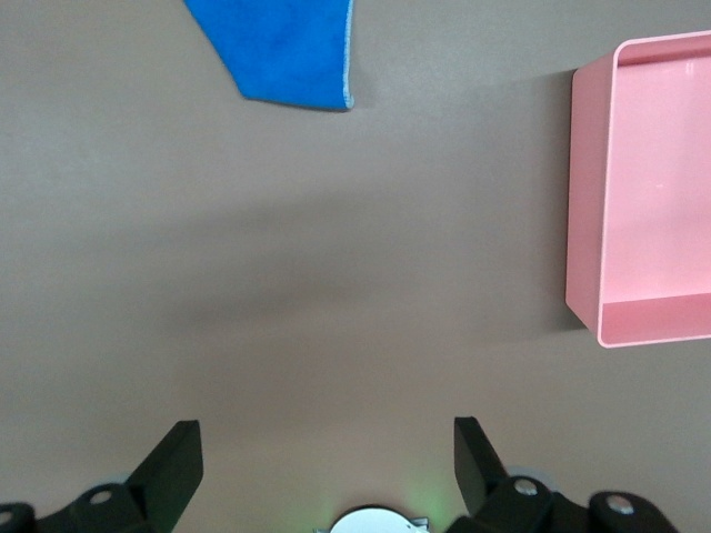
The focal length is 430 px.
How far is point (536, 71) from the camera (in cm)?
49.4
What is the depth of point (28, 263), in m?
0.564
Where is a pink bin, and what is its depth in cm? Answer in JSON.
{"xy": [583, 200], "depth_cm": 49.6}
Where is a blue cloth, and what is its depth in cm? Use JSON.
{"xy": [283, 50], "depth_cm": 48.2}
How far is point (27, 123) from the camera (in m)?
0.512
